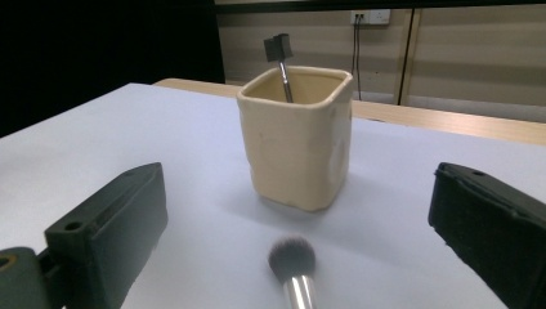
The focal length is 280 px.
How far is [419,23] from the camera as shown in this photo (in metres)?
1.21

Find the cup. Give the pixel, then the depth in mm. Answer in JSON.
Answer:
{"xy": [296, 138], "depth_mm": 210}

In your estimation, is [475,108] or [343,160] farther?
[475,108]

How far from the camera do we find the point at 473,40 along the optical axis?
1.15 meters

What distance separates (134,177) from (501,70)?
1.50 meters

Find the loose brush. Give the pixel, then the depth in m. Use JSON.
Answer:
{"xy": [292, 267], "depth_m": 0.192}

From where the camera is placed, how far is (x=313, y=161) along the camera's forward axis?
21.8 cm

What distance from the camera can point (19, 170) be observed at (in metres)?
0.38

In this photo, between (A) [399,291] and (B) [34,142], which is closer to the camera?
(A) [399,291]

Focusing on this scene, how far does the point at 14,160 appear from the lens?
0.41 meters

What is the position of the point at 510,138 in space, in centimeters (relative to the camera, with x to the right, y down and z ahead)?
(30.1, -2.1, 35.0)

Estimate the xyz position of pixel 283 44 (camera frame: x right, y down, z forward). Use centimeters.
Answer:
(1.2, -10.5, 26.5)

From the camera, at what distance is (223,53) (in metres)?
1.77

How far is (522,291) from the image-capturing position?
0.206 ft

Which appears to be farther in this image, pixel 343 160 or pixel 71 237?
pixel 343 160

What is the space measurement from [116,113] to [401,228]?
19.42 inches

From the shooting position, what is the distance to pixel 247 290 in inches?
7.96

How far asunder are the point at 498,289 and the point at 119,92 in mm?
686

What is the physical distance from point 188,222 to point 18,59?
102.6cm
